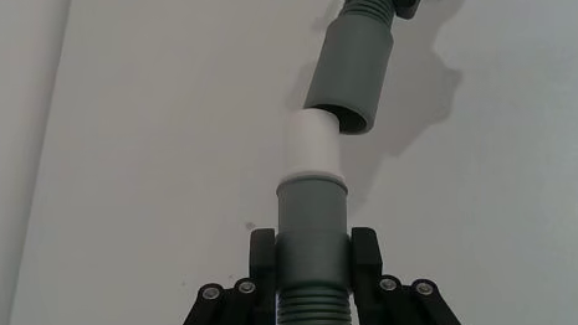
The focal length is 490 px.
The lighter grey straight cuff at (x=359, y=42) is approximately 2.5 centimeters in width.
The actual length of the lighter grey straight cuff at (x=359, y=42) is close to 4.0 centimeters.
The lighter grey straight cuff at (x=359, y=42) has a depth from the camera of 17.7 centimeters.
